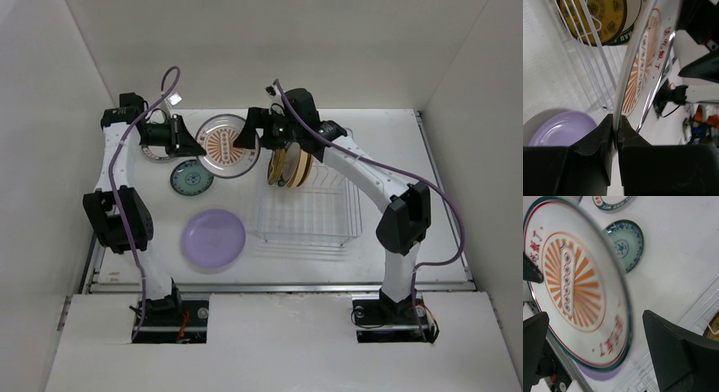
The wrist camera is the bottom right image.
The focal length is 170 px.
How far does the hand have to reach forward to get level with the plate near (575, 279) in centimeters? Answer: 3.6
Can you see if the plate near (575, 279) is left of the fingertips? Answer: Yes.
